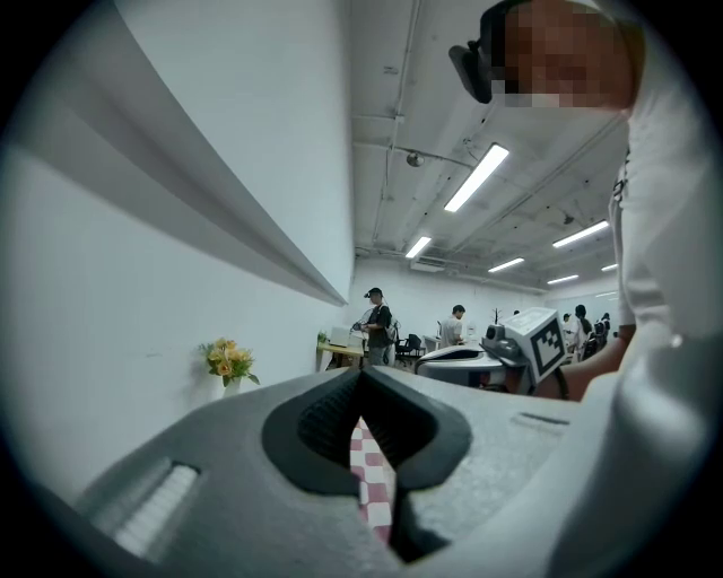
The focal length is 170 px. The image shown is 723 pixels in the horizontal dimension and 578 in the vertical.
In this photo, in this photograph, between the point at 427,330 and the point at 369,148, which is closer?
the point at 369,148

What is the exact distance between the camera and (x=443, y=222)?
3347mm

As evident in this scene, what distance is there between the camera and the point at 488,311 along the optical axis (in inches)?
191.43

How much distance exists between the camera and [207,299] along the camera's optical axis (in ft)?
1.406

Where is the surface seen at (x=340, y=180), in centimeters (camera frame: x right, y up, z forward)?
(-19.8, 98.0, 140.5)

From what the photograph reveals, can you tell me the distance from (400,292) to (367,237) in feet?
6.229

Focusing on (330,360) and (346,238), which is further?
(330,360)

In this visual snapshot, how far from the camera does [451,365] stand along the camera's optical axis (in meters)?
0.180

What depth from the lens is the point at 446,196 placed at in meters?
2.553

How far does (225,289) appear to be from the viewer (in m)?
0.509

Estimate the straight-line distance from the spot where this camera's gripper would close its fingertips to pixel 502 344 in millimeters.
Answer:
183

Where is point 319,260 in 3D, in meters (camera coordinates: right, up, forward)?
(-0.300, 0.186, 1.157)

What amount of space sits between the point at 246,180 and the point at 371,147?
1.856m

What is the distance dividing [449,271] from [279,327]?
4.968m

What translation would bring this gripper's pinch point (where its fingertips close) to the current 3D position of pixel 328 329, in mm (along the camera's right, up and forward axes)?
(-561, -633, 2579)

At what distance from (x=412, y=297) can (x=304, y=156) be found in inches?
186.28

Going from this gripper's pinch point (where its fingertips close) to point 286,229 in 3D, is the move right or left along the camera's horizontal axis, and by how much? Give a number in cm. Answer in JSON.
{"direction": "left", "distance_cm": 29.9}

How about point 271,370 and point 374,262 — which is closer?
point 271,370

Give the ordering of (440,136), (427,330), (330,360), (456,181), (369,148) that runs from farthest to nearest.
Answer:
(427,330), (330,360), (456,181), (369,148), (440,136)

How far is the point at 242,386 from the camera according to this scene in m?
0.610

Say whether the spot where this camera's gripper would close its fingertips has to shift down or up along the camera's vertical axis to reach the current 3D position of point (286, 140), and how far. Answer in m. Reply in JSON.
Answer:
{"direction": "up", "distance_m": 0.544}

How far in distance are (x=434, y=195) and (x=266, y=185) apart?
291.8cm

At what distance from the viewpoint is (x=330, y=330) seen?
9.493 feet

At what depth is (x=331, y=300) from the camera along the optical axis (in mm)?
2793

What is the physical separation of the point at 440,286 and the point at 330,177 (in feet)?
15.623

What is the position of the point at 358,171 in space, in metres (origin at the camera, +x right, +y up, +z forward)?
(-0.050, 1.624, 2.117)

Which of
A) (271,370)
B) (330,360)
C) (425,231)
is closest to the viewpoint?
(271,370)
